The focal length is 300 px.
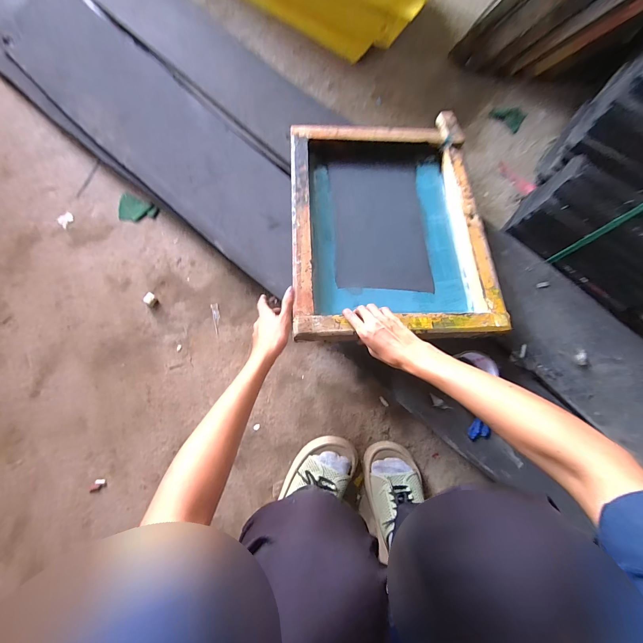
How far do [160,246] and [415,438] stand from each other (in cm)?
69.6

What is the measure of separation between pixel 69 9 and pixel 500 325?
1.267 m

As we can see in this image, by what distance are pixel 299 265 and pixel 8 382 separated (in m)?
0.626

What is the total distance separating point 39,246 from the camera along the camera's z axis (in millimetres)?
674

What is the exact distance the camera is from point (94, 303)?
647 millimetres

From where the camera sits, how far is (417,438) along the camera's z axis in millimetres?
612

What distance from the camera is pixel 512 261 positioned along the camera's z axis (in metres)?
0.617

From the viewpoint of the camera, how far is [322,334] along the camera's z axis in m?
0.496

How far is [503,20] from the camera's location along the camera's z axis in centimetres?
69.6

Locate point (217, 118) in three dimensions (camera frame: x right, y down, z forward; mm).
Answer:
(-246, -478, 714)

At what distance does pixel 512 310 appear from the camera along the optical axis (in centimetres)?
60.6

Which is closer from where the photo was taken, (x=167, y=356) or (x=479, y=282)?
(x=479, y=282)

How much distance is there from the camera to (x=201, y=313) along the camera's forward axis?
2.158ft

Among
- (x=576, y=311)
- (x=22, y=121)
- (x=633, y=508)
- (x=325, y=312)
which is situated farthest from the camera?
(x=22, y=121)

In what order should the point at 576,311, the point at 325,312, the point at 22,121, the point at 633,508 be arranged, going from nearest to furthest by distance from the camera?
1. the point at 633,508
2. the point at 325,312
3. the point at 576,311
4. the point at 22,121

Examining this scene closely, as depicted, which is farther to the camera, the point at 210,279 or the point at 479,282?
the point at 210,279

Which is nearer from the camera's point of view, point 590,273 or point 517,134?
point 590,273

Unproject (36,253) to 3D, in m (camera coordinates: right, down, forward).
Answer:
(-0.627, -0.150, 0.668)

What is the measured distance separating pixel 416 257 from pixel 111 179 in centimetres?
72.8

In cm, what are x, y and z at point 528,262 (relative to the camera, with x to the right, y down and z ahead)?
(42.3, -12.0, 61.9)

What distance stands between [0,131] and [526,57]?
129.9cm

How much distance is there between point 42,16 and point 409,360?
122.7 cm

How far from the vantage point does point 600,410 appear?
58.1 centimetres
